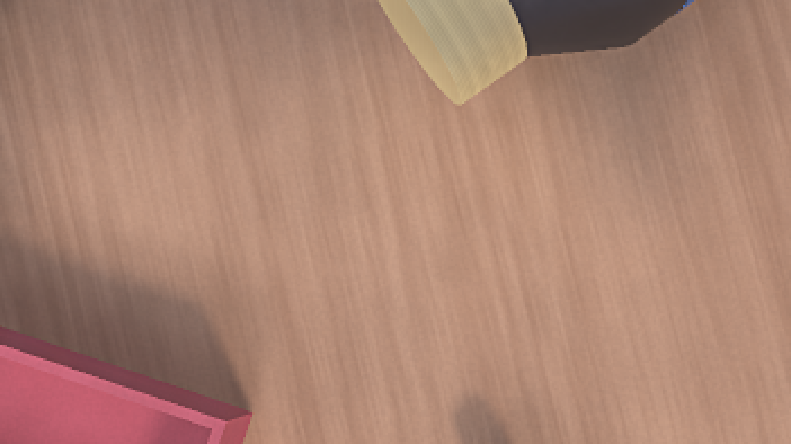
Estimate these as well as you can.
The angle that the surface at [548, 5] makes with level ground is 56°.
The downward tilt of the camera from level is 81°.
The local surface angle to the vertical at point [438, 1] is 75°.
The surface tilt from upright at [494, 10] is 52°.
